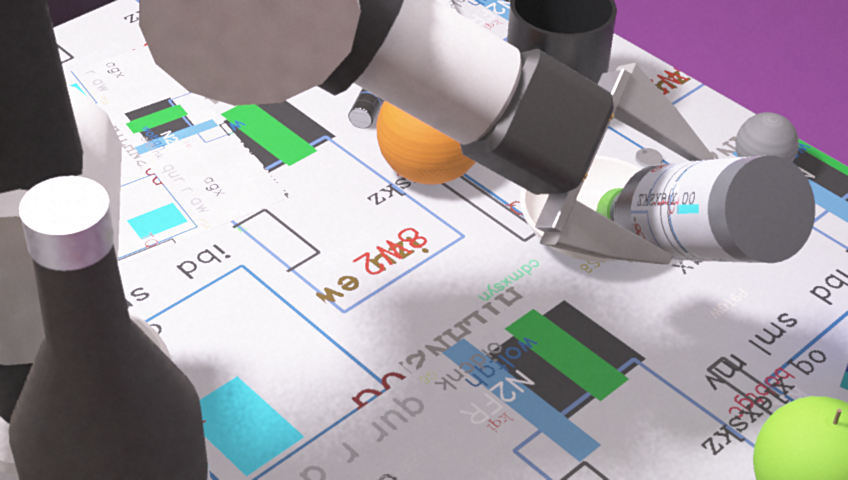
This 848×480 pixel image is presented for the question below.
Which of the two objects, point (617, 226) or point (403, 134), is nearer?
point (617, 226)

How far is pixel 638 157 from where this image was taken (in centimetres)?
98.3

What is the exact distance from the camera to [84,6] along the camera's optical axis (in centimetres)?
236.6

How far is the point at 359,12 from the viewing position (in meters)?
0.631

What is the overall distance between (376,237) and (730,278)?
9.08 inches

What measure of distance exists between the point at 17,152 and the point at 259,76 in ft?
0.373

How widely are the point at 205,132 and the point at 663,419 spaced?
390 millimetres

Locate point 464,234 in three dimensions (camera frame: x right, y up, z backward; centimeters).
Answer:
(2.7, 0.4, -92.3)

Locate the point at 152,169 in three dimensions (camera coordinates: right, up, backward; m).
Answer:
(-0.187, 0.048, -0.962)

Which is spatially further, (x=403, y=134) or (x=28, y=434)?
(x=403, y=134)

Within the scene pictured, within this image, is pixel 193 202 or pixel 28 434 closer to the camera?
pixel 28 434

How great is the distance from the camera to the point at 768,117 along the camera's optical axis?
0.956 m

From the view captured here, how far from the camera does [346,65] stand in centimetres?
65.7

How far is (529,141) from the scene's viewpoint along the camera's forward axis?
69.1 centimetres

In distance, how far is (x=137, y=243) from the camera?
0.907 m

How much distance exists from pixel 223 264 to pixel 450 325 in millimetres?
153

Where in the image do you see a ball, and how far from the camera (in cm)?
(767, 137), 94.8 cm

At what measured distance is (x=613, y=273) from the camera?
90.0 centimetres
